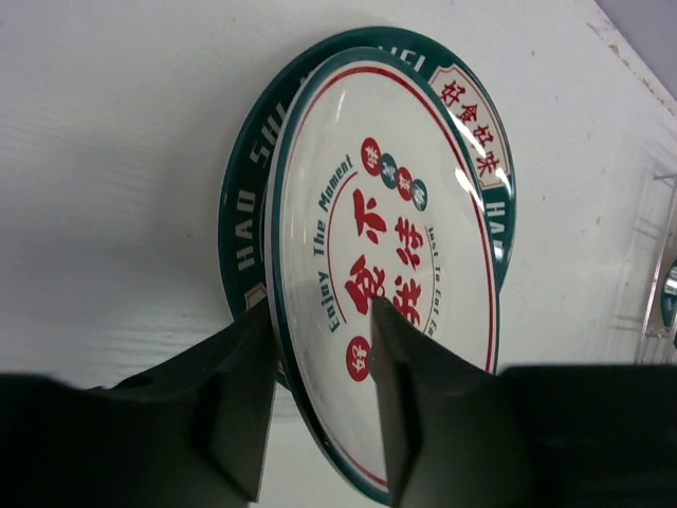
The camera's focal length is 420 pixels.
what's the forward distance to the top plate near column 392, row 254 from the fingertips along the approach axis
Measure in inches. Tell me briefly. 1.4 in in the pointing direction.
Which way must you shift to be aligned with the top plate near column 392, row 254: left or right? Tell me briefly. Right for the top plate near column 392, row 254.
